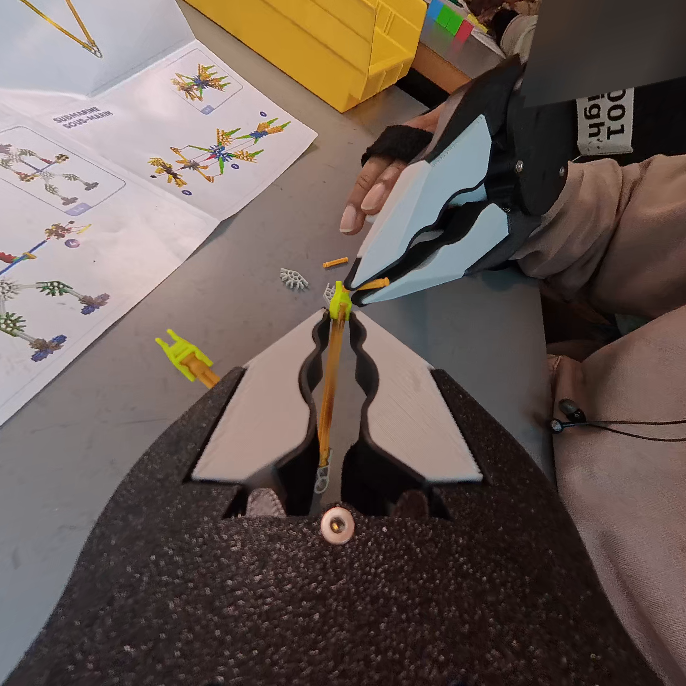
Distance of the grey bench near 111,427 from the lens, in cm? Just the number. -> 13.8
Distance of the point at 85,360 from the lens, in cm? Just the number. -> 14.7
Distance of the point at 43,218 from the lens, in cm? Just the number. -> 17.2
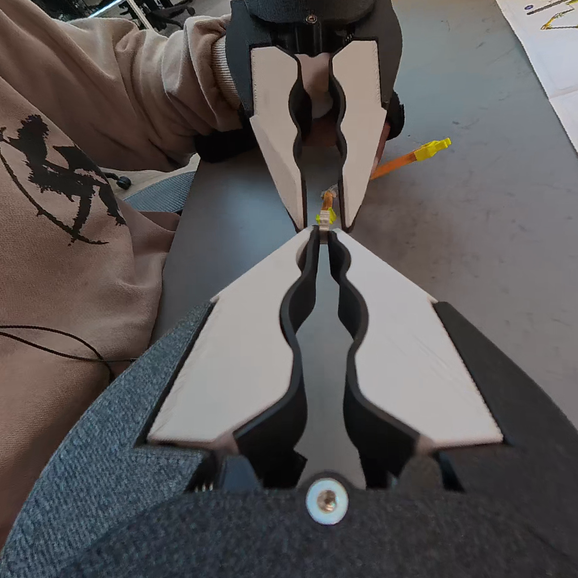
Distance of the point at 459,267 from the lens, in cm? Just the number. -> 19.9
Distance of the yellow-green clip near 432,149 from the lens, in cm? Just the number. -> 21.1
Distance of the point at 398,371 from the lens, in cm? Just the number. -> 7.5
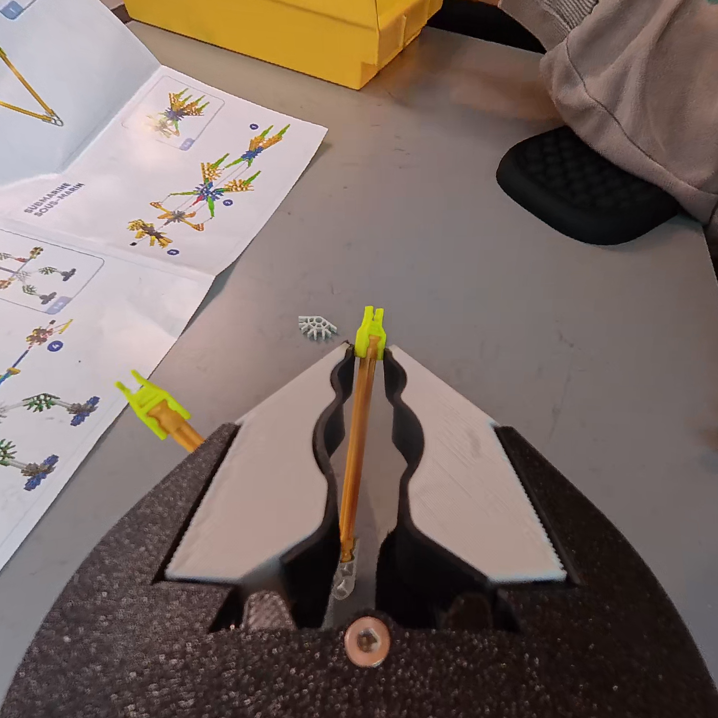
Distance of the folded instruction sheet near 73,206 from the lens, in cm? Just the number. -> 27.4
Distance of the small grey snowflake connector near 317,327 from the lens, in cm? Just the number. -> 22.7
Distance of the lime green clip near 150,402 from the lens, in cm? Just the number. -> 14.1
